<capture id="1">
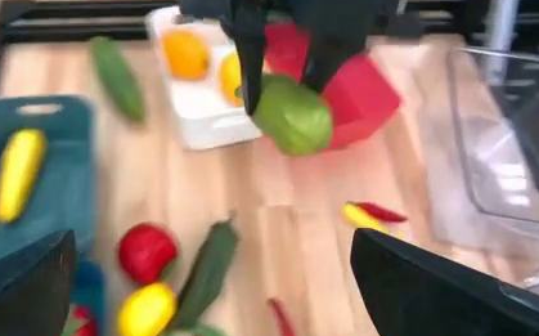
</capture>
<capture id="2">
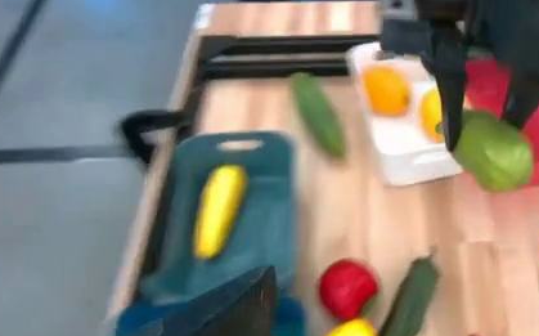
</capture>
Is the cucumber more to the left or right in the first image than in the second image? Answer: Left
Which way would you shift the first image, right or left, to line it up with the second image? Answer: Right
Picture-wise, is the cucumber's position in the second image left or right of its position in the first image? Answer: Right
